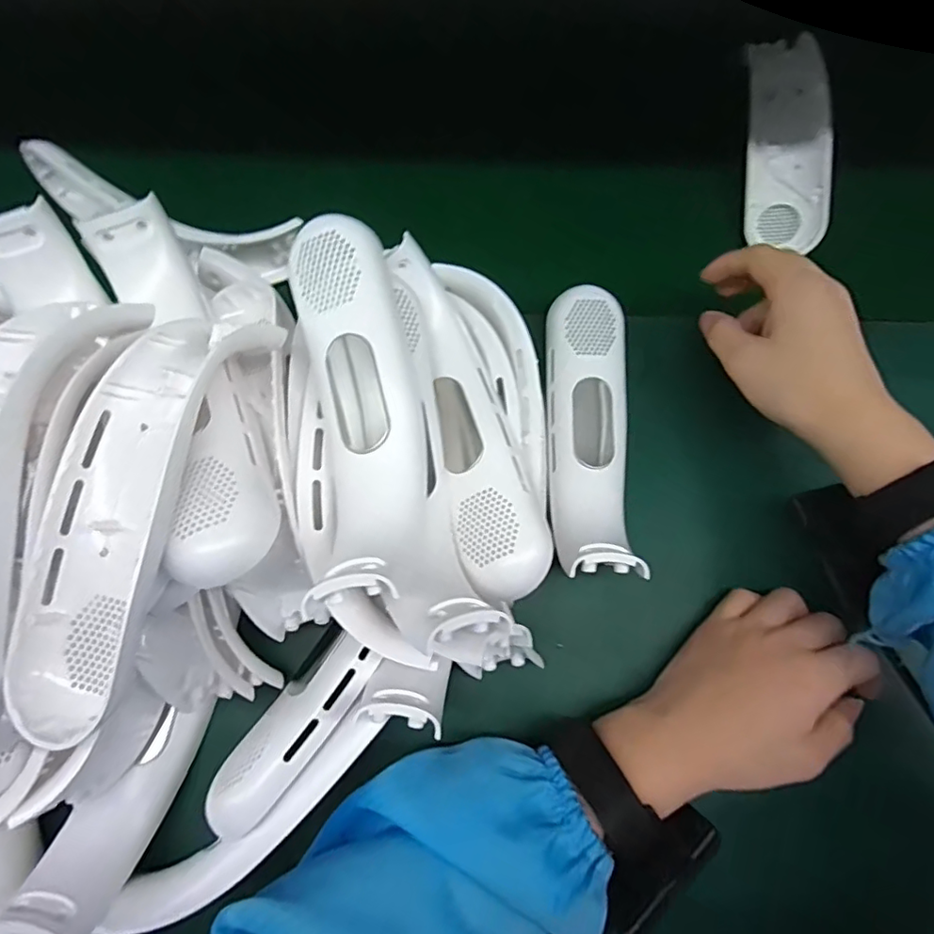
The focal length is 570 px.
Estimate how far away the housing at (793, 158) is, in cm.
42.1
